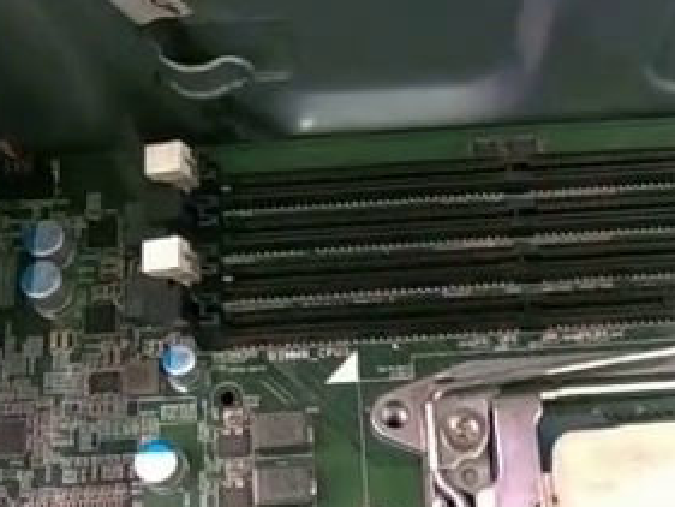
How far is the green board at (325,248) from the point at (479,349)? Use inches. 1.5 in
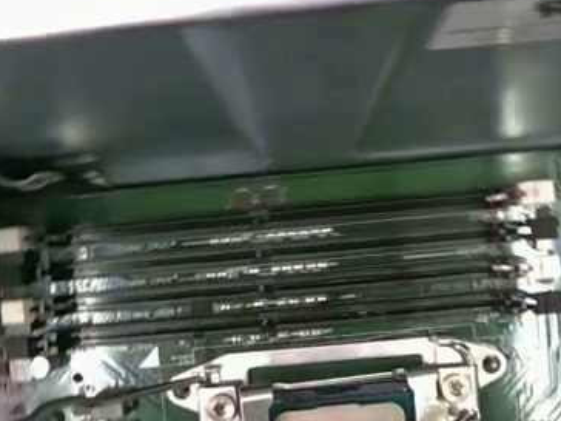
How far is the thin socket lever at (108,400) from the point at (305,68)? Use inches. 5.1 in
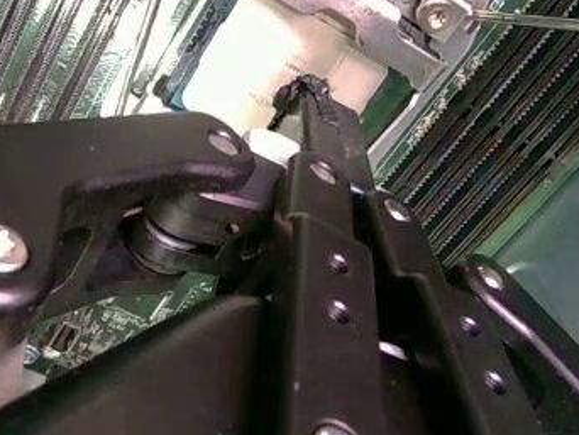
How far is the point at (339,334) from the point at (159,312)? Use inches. 6.1 in
